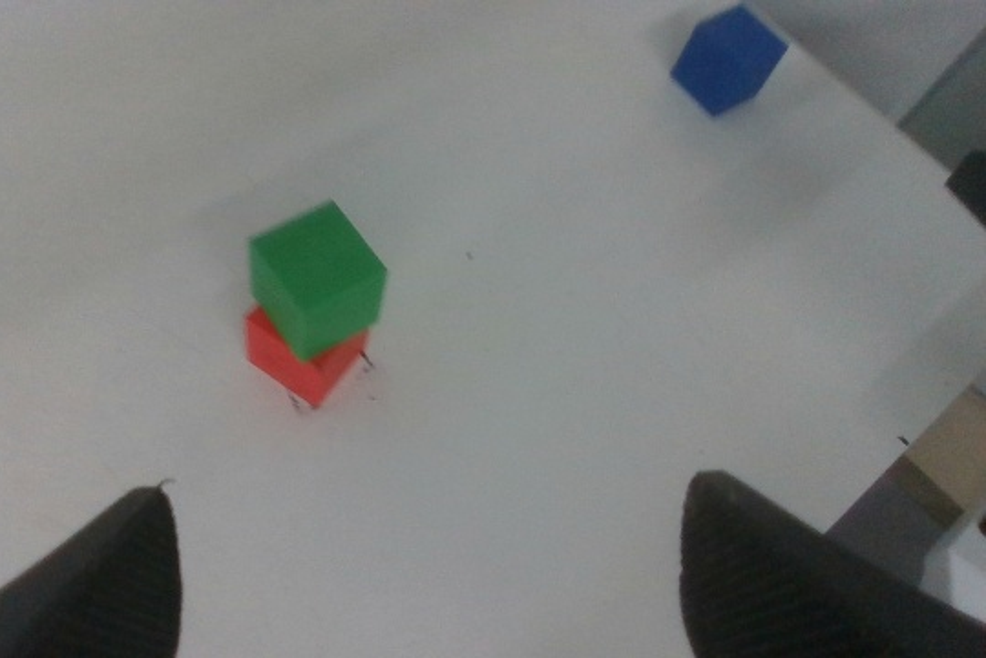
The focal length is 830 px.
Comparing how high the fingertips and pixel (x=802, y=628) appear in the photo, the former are higher.
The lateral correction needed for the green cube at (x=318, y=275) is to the left.
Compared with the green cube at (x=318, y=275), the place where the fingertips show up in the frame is lower.
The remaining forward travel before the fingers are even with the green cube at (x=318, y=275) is 11.4 inches.
